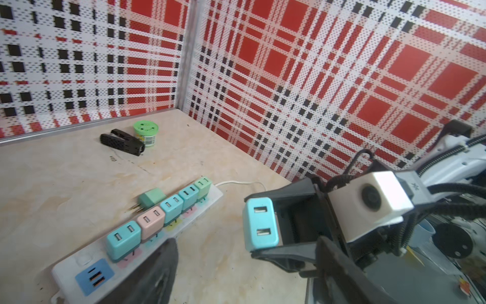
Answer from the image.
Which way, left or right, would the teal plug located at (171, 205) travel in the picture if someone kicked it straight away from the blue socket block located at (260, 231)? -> Left.
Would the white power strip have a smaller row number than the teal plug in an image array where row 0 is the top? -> No.
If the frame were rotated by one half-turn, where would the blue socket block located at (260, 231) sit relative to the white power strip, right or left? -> Left.
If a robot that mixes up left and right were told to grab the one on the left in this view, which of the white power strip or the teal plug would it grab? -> The teal plug.
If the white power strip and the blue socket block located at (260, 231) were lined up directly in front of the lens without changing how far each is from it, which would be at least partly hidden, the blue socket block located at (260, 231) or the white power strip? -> The white power strip.
